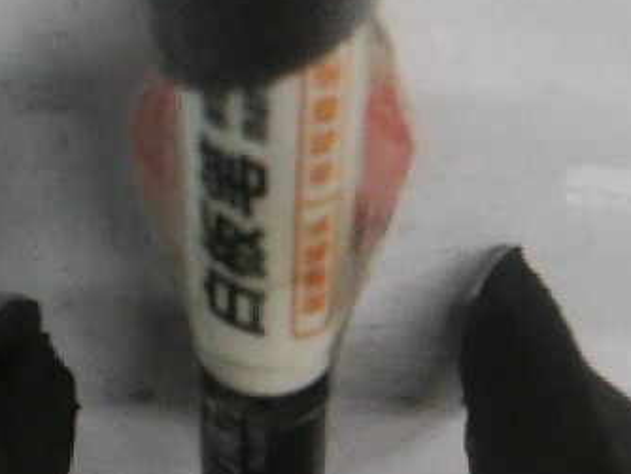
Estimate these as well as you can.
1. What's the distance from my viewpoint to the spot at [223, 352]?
0.094m
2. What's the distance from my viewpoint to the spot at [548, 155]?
0.109m
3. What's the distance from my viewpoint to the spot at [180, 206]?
0.087m
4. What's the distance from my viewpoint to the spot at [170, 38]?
0.075m
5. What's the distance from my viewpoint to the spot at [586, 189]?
0.113m
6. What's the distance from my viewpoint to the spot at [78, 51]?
0.098m
